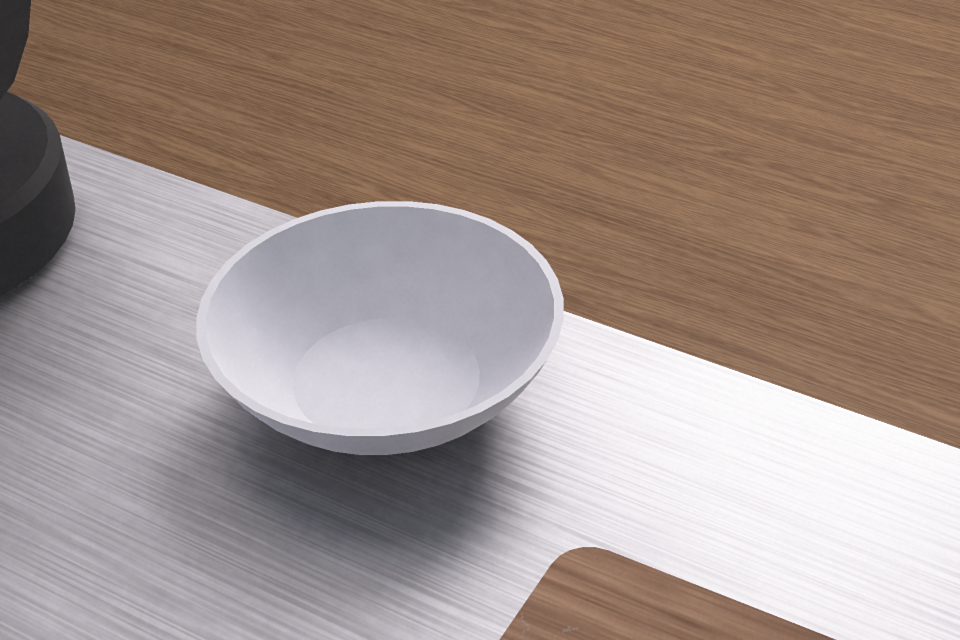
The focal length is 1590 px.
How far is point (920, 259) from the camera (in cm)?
168.4
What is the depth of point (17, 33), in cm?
54.0
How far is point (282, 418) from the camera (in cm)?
45.5
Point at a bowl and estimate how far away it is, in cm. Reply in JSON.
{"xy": [380, 325], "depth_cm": 53.1}
